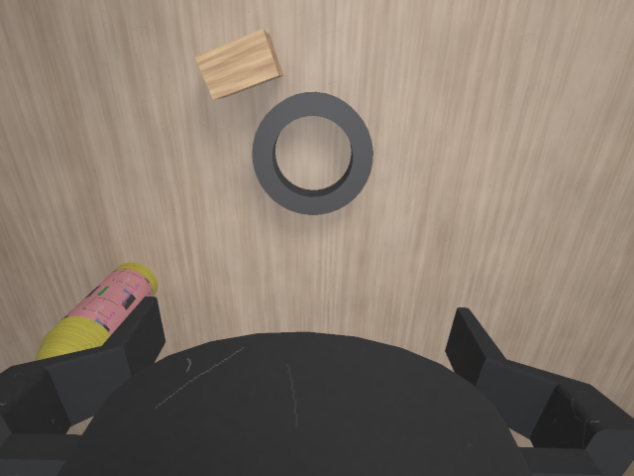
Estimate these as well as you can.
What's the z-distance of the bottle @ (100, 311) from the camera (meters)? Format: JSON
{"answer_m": 0.328}
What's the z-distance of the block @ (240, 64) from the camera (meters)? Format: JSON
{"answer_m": 0.281}
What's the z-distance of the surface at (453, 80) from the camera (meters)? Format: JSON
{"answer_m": 0.321}
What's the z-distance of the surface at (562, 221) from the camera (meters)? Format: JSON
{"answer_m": 0.378}
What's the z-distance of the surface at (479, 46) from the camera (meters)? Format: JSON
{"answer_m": 0.309}
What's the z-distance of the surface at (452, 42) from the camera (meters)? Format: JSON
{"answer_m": 0.308}
